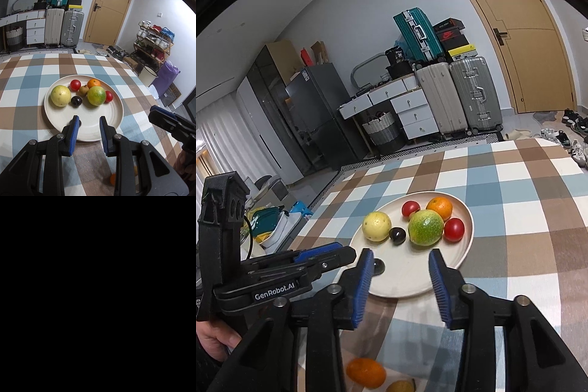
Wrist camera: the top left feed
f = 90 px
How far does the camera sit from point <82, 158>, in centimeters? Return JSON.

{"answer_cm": 18.4}

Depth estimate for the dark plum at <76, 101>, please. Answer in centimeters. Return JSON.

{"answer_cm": 25.7}

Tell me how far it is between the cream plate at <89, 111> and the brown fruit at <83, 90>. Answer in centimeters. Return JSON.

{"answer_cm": 7.0}

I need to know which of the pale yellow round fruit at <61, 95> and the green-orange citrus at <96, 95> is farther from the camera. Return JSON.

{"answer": "green-orange citrus"}

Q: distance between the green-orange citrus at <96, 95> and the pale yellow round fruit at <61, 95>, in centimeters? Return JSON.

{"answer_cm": 9.6}

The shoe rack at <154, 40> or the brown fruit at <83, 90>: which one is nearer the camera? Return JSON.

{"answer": "brown fruit"}

